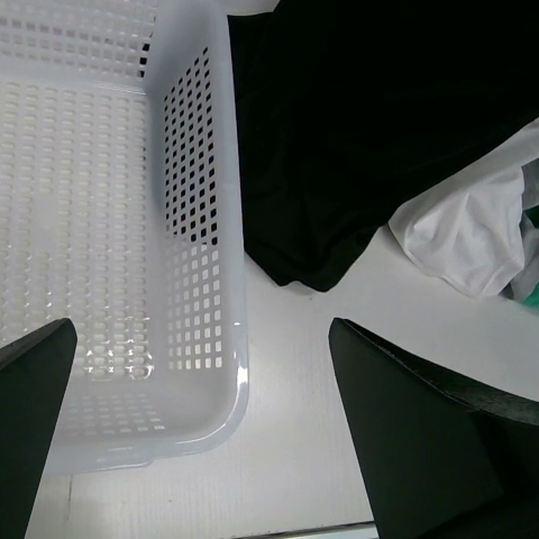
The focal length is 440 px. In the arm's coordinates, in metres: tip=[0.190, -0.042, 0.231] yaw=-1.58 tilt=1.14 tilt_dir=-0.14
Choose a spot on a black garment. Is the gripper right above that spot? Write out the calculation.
Black garment: at (368, 100)
Going straight down, the gripper lands at: (130, 360)
Offset right in the picture ~ 0.168 m
Offset up in the picture ~ 0.198 m
Picture right, in the arm's axes = (cos(yaw), sin(yaw)) = (cos(-1.58), sin(-1.58)) = (-0.009, -1.000)
Picture up, in the arm's axes = (-sin(yaw), cos(yaw)) = (1.000, -0.009)
Move = offset right * picture right + offset up * picture up = 0.168 * (-0.009, -1.000) + 0.198 * (1.000, -0.009) = (0.196, -0.170) m
New position = tip + move = (0.190, -0.042) + (0.196, -0.170) = (0.386, -0.212) m
Length of the move = sqrt(0.196**2 + (-0.170)**2) = 0.259 m
Lined up (within 0.02 m)? 0.259 >= 0.02, so no
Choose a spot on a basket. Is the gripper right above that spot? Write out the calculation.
Basket: at (42, 154)
Going straight down, the gripper lands at: (130, 360)
Offset right in the picture ~ -0.082 m
Offset up in the picture ~ 0.173 m
Picture right, in the arm's axes = (cos(yaw), sin(yaw)) = (cos(-1.58), sin(-1.58)) = (-0.009, -1.000)
Picture up, in the arm's axes = (-sin(yaw), cos(yaw)) = (1.000, -0.009)
Move = offset right * picture right + offset up * picture up = -0.082 * (-0.009, -1.000) + 0.173 * (1.000, -0.009) = (0.174, 0.080) m
New position = tip + move = (0.190, -0.042) + (0.174, 0.080) = (0.364, 0.038) m
Length of the move = sqrt(0.174**2 + 0.080**2) = 0.192 m
Lined up (within 0.02 m)? 0.192 >= 0.02, so no
